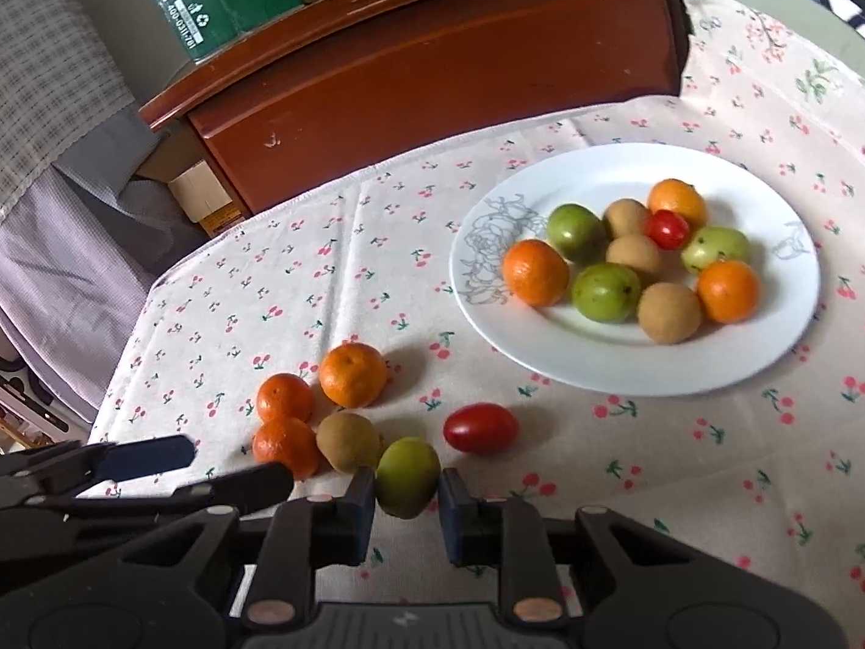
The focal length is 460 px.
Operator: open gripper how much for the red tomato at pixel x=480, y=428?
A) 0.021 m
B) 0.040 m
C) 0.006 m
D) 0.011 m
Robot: A) 0.021 m
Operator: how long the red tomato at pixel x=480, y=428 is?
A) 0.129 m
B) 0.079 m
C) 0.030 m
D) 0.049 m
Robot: C) 0.030 m
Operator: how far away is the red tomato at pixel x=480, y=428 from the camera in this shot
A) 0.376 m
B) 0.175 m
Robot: B) 0.175 m
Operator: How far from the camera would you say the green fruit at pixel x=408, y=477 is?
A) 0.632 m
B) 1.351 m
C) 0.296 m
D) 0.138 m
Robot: D) 0.138 m
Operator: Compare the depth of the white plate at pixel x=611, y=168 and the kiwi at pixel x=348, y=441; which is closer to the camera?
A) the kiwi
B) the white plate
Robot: A) the kiwi
